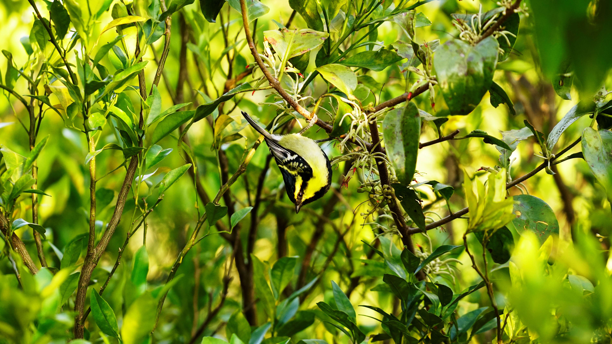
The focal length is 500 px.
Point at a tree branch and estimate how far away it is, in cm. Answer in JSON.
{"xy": [507, 186], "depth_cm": 51.8}
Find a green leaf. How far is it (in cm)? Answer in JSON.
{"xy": [402, 140], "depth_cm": 43.2}
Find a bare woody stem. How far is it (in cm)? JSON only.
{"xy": [122, 251], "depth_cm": 50.0}
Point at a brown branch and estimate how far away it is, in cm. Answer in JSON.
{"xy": [101, 247], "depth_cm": 50.4}
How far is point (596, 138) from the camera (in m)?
0.48
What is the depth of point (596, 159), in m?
0.46
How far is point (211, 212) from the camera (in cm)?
54.3
